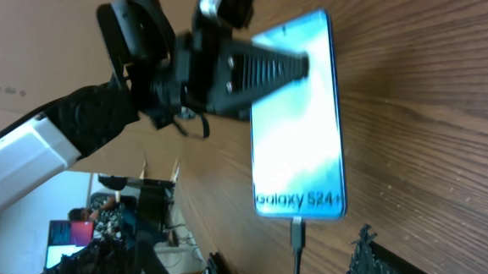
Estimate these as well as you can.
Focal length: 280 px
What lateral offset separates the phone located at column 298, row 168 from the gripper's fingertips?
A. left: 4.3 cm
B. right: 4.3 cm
B. right: 4.3 cm
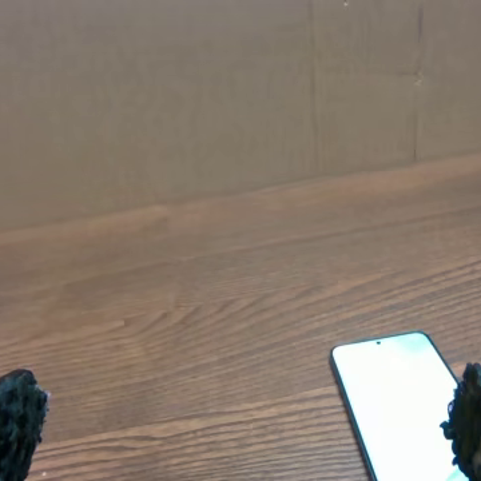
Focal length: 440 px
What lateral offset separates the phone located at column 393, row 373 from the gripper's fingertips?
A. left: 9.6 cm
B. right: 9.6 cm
B. right: 9.6 cm
